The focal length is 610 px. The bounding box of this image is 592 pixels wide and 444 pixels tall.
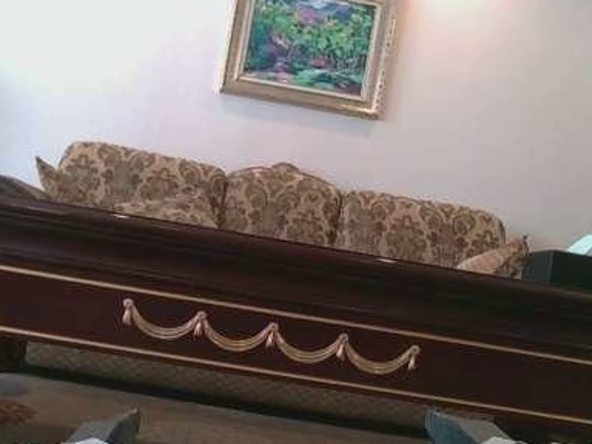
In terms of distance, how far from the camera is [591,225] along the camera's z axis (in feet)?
9.972

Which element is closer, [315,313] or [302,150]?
[315,313]

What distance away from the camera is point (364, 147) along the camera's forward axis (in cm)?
306.0

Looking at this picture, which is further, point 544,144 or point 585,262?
point 544,144

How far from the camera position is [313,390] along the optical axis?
6.526ft

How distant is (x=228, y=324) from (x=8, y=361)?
1.390m

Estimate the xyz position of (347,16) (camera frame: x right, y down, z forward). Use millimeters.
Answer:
(247, -1003, 3098)

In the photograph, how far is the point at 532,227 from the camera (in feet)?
10.105

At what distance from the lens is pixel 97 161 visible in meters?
2.637

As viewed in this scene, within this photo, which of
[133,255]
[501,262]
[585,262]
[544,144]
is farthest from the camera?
[544,144]

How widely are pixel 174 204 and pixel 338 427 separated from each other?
3.711ft

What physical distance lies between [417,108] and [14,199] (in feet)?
8.252

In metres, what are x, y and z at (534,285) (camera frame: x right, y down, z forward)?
(0.349, 0.096, 0.904)

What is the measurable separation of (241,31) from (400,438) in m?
2.059

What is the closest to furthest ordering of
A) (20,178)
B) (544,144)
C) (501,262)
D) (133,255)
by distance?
(133,255) < (501,262) < (20,178) < (544,144)

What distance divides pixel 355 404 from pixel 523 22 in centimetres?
219.9

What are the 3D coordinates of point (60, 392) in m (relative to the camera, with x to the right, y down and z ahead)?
(-0.738, 0.534, 1.808)

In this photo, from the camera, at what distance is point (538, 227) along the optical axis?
3.083m

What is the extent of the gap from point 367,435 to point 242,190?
1223 millimetres

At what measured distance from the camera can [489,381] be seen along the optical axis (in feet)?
3.017

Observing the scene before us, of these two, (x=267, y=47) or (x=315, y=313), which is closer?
(x=315, y=313)

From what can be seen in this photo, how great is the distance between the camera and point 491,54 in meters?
3.158

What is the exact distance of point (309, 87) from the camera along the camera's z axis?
3059 mm
